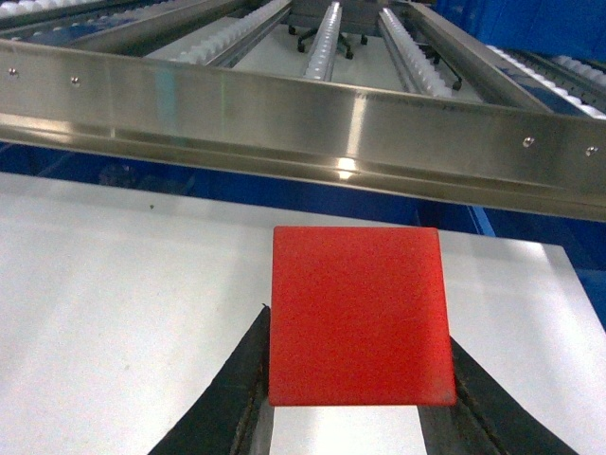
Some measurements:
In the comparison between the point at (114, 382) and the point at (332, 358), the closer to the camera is the point at (332, 358).
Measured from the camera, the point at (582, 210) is 39 centimeters away.
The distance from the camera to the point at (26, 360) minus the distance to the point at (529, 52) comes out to -45 centimeters.
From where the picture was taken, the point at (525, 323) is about 39 centimeters away.
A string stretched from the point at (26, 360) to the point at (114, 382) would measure 8 centimeters.
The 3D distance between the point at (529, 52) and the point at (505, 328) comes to 65 centimeters.
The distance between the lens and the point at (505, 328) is 38 centimeters.
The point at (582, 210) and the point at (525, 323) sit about 13 centimeters from each other.
